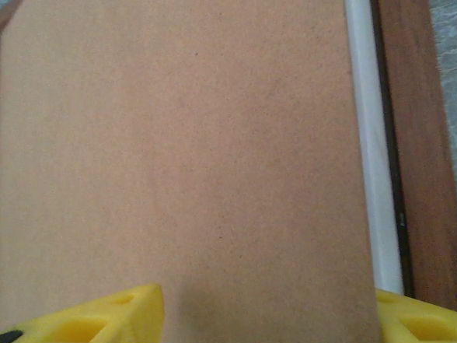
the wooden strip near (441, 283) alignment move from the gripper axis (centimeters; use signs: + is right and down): (6.0, -0.1)
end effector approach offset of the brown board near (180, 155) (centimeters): 3.4
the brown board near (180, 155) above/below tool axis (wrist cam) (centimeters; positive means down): -3.4
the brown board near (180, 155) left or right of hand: left
